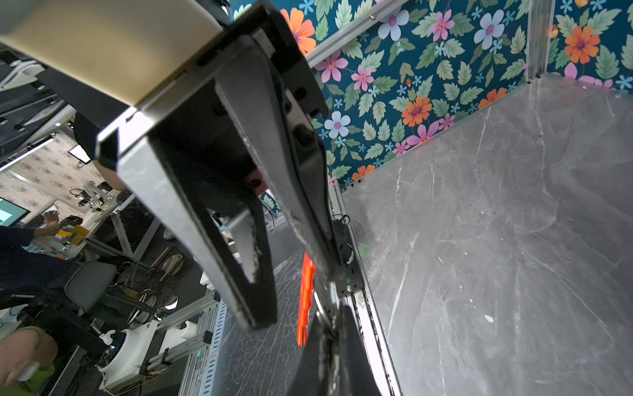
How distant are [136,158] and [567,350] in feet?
1.76

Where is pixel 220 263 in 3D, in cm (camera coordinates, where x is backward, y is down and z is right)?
(-7.8, 2.4, -3.9)

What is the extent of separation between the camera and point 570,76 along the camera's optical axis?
0.63 metres

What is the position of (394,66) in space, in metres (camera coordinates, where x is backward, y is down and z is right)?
(-0.659, -0.346, 0.185)

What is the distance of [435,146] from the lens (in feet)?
2.33

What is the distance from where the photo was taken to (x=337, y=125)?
73.1cm

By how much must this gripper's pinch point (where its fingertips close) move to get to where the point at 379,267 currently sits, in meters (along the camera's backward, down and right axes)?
(-0.455, 0.126, 0.119)

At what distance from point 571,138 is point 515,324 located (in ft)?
1.43

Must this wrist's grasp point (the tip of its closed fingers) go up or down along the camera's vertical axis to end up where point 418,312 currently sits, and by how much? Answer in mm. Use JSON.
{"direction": "down", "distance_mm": 178}

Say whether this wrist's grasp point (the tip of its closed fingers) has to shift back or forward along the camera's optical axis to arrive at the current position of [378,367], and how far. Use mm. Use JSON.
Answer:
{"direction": "forward", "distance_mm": 331}

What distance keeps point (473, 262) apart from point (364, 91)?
51.7cm

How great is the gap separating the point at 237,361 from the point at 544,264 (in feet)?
2.34

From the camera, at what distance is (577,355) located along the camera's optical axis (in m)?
0.32

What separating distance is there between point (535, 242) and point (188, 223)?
0.57 m

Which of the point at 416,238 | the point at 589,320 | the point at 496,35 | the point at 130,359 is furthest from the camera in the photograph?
the point at 130,359

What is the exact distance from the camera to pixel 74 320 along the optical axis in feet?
2.12

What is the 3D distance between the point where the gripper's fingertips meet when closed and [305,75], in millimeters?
105

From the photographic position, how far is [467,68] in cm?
69.4

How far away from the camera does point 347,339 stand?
74 mm

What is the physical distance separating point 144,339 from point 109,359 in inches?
3.48

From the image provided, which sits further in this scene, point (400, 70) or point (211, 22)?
point (400, 70)

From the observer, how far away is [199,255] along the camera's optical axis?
0.08 m

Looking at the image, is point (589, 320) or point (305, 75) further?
point (589, 320)

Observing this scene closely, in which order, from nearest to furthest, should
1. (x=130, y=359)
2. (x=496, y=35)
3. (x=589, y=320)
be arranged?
1. (x=589, y=320)
2. (x=496, y=35)
3. (x=130, y=359)

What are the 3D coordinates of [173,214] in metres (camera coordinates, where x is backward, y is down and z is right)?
(-0.080, 0.008, -0.058)

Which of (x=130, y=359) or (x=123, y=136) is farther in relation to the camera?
(x=130, y=359)

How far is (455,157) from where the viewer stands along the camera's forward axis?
2.115ft
